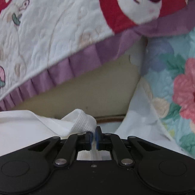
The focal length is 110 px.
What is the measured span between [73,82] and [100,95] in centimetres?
7.1

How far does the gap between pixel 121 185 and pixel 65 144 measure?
4.9 cm

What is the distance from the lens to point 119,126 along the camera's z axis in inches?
10.05

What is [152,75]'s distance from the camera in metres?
0.204

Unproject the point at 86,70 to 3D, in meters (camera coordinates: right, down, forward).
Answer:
(-0.021, -0.051, 0.203)

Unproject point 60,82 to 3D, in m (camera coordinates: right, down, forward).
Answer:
(-0.077, -0.032, 0.226)

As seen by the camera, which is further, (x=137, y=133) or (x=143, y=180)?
(x=137, y=133)

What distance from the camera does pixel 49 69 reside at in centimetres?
21.2

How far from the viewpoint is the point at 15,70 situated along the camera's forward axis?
22.7cm

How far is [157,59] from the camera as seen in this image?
0.184 m

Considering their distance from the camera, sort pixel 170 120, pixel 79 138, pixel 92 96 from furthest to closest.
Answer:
pixel 92 96 → pixel 170 120 → pixel 79 138

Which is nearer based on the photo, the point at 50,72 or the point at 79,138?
the point at 79,138

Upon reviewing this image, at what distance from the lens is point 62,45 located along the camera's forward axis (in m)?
0.187

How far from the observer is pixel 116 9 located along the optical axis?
138 mm

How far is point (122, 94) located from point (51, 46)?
0.192 metres

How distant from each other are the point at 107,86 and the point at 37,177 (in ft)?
0.765

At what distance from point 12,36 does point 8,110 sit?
24.8 cm

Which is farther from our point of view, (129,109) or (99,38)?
(129,109)

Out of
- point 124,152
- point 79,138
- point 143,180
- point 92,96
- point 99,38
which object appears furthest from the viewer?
point 92,96

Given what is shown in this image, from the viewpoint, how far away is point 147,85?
0.225 m

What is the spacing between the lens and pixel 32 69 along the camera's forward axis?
220 mm

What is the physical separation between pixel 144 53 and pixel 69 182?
238 millimetres

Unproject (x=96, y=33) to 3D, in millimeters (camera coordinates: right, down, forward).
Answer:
(-1, -107, 164)
